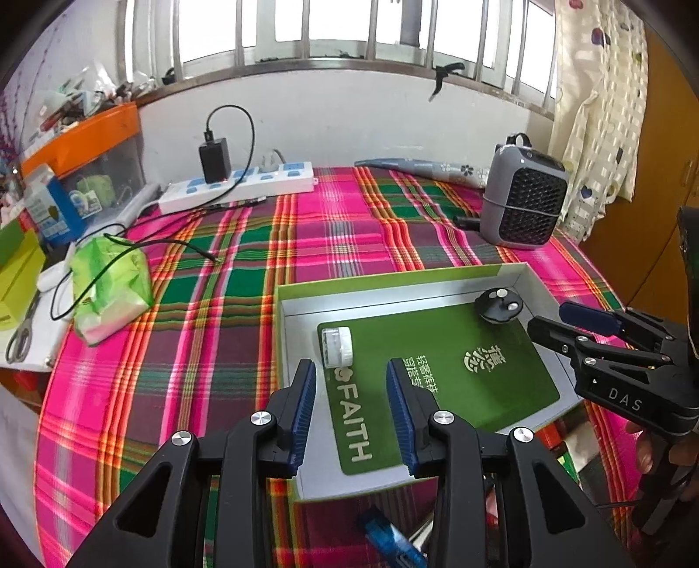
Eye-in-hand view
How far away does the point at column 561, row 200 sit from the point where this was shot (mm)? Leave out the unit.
243
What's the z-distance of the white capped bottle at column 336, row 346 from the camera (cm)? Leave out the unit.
17.1
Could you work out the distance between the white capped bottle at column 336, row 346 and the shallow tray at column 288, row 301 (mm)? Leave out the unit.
58
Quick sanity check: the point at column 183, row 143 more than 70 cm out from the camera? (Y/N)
N
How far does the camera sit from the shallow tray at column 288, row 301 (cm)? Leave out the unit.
20.3
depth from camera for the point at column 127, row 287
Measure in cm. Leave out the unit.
18.7
